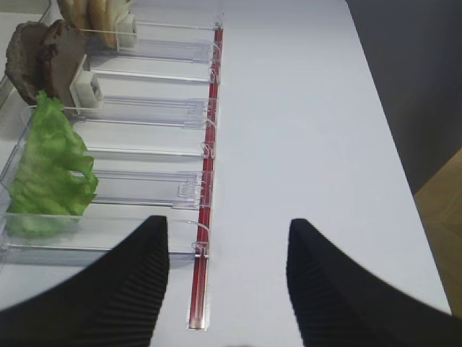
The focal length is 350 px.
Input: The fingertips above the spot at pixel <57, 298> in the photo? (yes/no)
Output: yes
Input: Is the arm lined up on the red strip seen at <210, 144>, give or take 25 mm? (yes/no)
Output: no
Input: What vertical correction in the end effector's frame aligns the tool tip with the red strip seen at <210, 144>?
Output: down: 51 mm
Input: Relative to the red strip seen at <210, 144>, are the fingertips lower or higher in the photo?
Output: lower
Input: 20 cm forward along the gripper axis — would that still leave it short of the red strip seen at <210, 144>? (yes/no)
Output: yes
